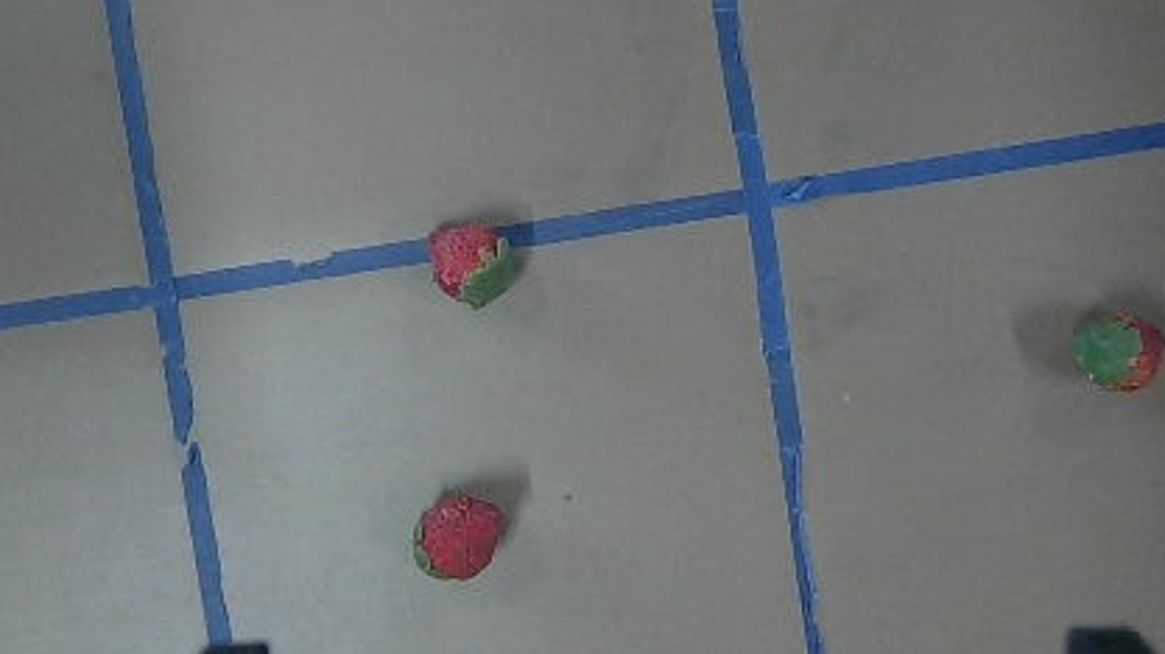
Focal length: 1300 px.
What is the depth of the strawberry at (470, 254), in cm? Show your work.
Physical size ≈ 3.2 cm
Edge pixels: (466, 226), (480, 306)
Size in the image = √((480 − 466)² + (306 − 226)²) = 81 px
Distance from the camera = focal length × physical size / size in the image = 1300 × 3.2 / 81 = 51.4 cm
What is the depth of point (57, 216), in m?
0.530
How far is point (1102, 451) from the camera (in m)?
0.521
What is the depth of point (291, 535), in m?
0.533
